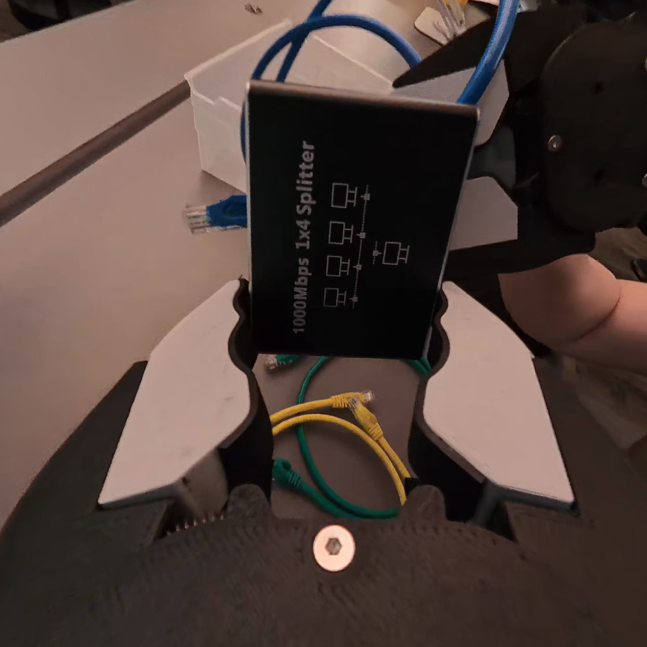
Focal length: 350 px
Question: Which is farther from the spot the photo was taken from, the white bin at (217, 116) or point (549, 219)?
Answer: The white bin at (217, 116).

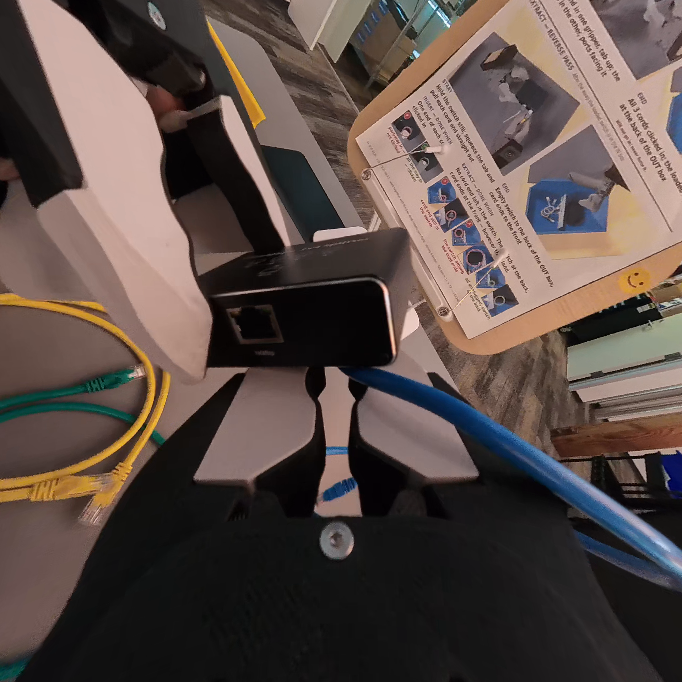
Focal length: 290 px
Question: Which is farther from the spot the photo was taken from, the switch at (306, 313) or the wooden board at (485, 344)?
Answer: The wooden board.

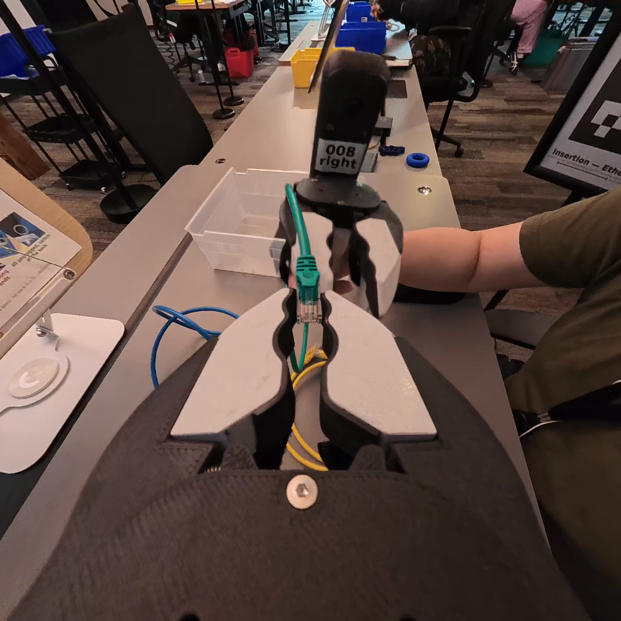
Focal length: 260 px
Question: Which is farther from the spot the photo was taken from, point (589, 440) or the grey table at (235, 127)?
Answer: The grey table at (235, 127).

